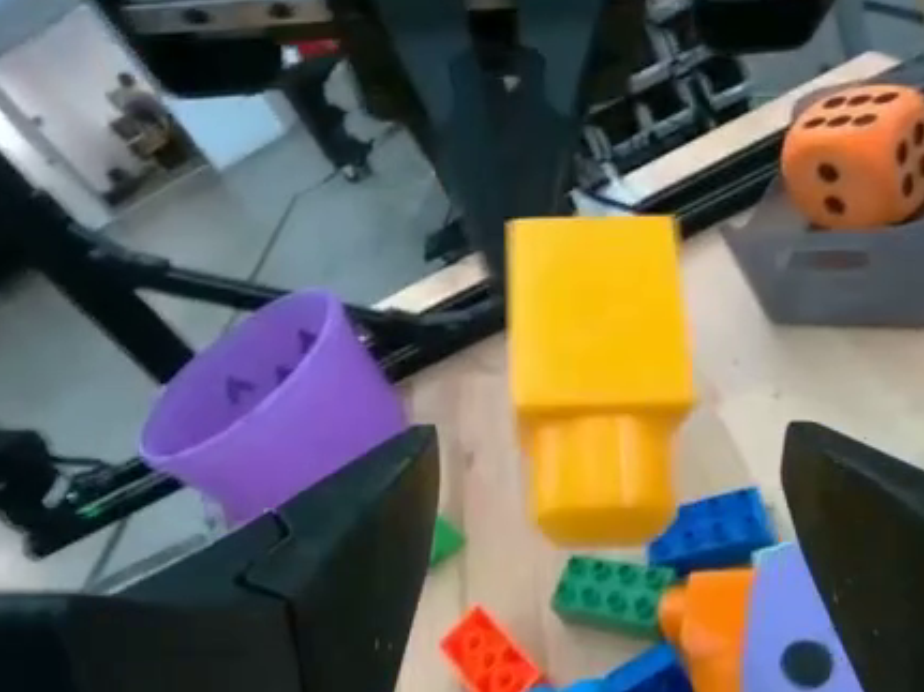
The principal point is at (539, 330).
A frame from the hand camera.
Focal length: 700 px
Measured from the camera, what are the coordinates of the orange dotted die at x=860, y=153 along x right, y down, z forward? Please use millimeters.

(216, -121, 464)

